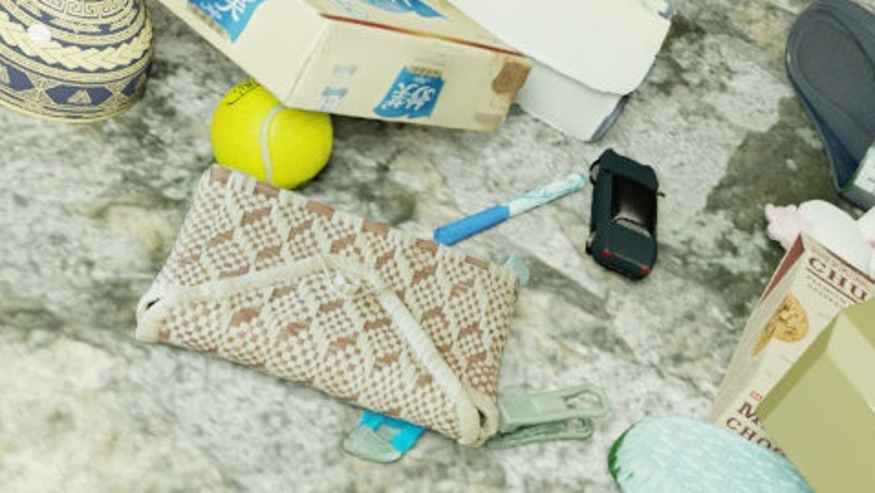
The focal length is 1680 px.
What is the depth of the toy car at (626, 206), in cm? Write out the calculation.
Edges: (625, 156), (620, 275)
Actual size across the line of sight ≈ 7.5 cm
Size in the image = √((625 - 620)² + (275 - 156)²) = 119 px
Distance from the camera = focal length × actual size / size in the image = 1680 × 7.5 / 119 = 105.9 cm
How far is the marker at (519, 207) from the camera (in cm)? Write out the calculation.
Edges: (434, 241), (588, 179)
Actual size across the line of sight ≈ 10.2 cm
Size in the image = √((588 - 434)² + (241 - 179)²) = 166 px
Distance from the camera = focal length × actual size / size in the image = 1680 × 10.2 / 166 = 103.2 cm
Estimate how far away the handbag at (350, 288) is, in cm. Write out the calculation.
Edges: (142, 295), (500, 411)
Actual size across the line of sight ≈ 19.4 cm
Size in the image = √((500 - 142)² + (411 - 295)²) = 376 px
Distance from the camera = focal length × actual size / size in the image = 1680 × 19.4 / 376 = 86.7 cm
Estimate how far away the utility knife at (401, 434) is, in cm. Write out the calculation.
Edges: (529, 269), (354, 456)
Actual size across the line of sight ≈ 14.0 cm
Size in the image = √((529 - 354)² + (456 - 269)²) = 256 px
Distance from the camera = focal length × actual size / size in the image = 1680 × 14.0 / 256 = 91.9 cm
